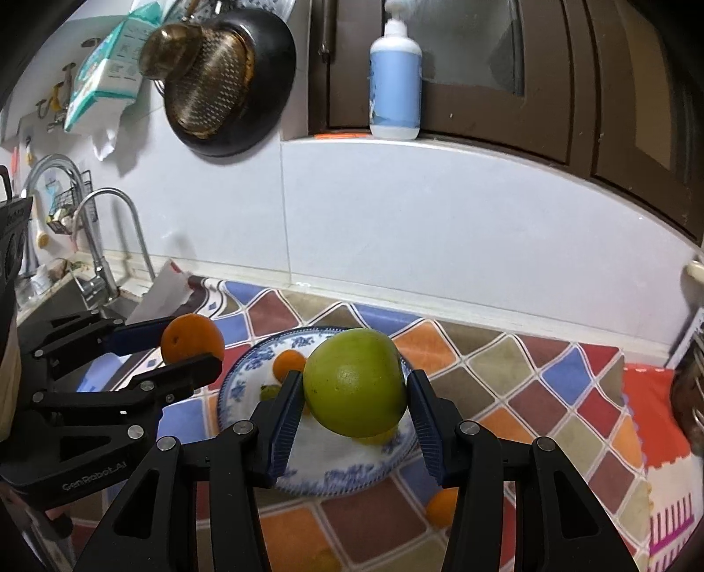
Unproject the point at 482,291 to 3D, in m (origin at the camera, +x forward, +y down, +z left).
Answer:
(0.318, -0.014, -0.159)

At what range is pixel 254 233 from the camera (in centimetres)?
36.7

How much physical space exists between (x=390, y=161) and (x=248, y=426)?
281 millimetres

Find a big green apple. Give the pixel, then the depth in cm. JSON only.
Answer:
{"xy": [355, 382], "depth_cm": 9.7}

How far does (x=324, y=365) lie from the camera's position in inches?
4.14

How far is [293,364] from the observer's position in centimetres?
27.4

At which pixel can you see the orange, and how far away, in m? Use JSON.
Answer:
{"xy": [192, 338], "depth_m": 0.130}

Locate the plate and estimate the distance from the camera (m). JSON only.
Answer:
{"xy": [348, 478], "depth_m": 0.196}

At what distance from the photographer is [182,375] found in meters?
0.109

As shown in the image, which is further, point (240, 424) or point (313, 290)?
point (313, 290)

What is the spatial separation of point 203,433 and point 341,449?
0.146 metres

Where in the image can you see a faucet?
(107, 276)

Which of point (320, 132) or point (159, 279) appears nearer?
point (320, 132)

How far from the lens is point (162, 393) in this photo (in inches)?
3.63

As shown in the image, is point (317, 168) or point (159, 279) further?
point (159, 279)

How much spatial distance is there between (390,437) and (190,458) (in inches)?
8.04

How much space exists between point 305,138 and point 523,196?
0.879 ft

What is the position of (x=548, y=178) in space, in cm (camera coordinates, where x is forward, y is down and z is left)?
(21.8, -13.6, -21.1)

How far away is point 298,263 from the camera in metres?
0.374

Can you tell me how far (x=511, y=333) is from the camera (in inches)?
12.05

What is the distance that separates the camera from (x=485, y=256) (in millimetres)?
293
